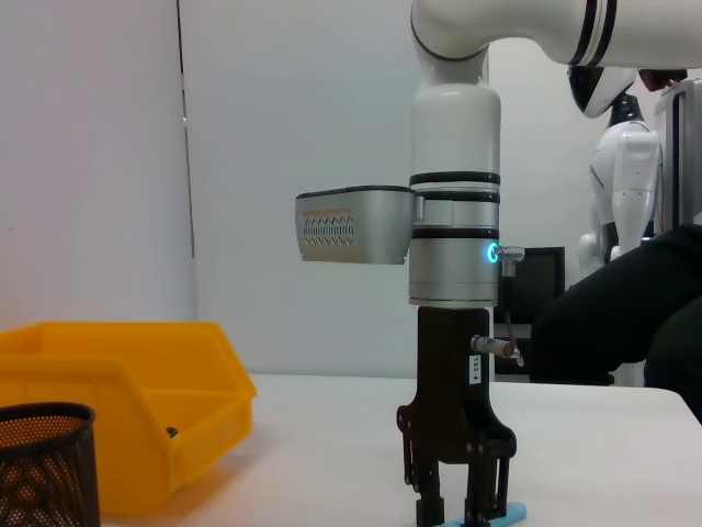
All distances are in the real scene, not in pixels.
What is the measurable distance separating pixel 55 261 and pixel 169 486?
11.78 inches

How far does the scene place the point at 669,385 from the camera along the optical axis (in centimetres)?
92.4

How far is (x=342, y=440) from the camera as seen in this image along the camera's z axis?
0.61m

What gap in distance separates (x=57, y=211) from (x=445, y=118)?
0.43m

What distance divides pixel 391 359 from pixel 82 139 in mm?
435

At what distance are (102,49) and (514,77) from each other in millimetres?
2010

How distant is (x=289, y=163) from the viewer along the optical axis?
0.85m

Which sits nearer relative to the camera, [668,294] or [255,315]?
[255,315]

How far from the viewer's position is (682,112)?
178.2cm

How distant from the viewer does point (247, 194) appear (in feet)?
2.85

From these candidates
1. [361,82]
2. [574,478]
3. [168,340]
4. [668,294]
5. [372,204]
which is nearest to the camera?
[372,204]

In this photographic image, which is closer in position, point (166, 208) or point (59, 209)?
point (59, 209)

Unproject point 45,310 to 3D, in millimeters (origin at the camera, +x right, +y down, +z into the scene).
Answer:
(-283, 42, 641)

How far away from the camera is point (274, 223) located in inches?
33.97

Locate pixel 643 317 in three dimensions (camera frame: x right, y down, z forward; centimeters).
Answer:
(47.6, 8.2, 107.3)

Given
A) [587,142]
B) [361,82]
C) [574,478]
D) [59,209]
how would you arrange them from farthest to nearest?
[587,142] > [361,82] > [59,209] > [574,478]

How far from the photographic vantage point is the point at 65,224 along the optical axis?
666 millimetres

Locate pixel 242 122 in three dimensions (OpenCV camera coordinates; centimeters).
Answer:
(-13.0, -18.5, 86.0)

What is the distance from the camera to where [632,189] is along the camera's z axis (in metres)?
1.71

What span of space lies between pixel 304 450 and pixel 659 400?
382mm

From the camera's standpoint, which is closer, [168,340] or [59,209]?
[168,340]

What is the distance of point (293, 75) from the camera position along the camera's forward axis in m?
0.84

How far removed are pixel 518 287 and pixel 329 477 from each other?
2.01 m
